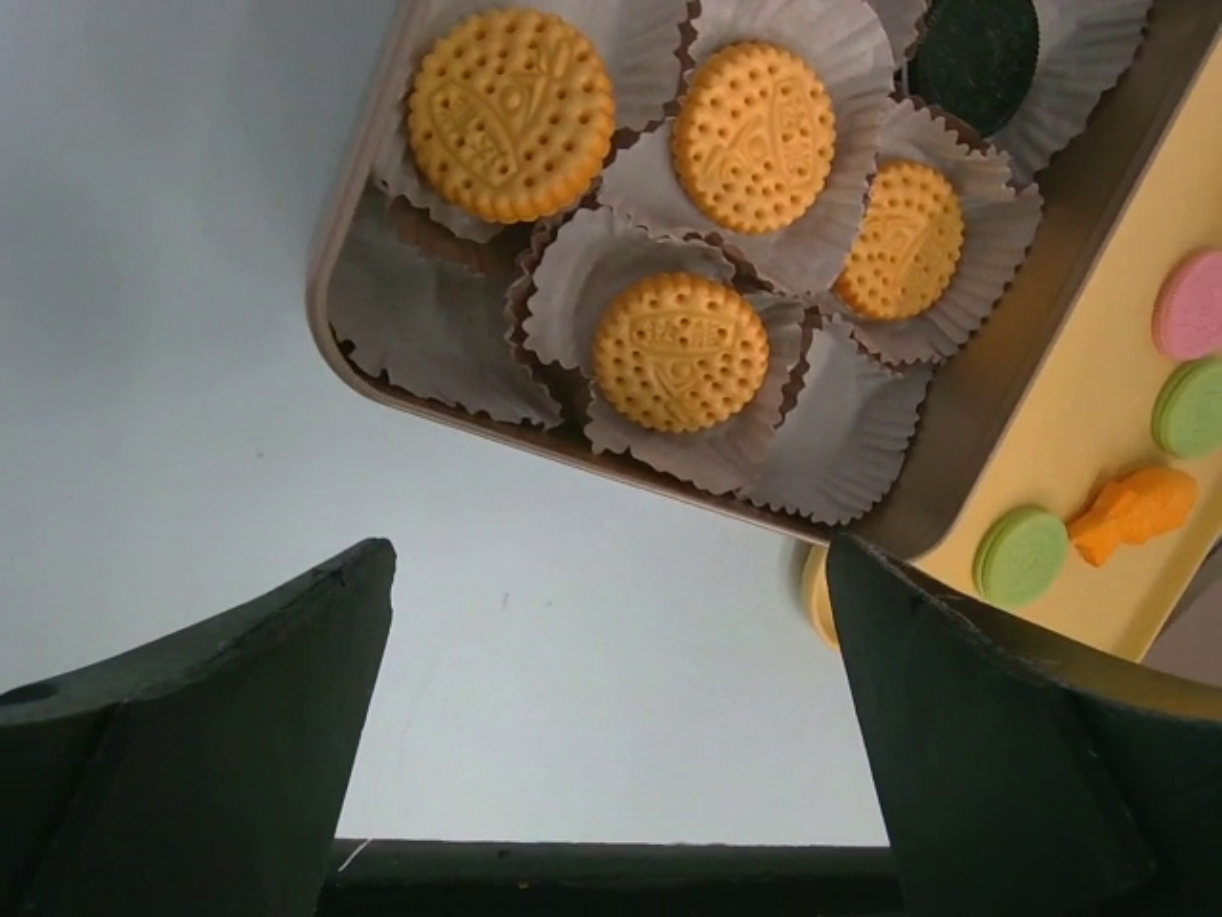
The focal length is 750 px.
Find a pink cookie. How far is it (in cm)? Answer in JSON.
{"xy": [1190, 300], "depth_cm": 29.9}
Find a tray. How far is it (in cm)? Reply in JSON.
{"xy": [978, 392], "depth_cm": 22.5}
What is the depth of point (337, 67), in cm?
17.4
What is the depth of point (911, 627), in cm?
10.7
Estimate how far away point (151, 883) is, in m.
0.073
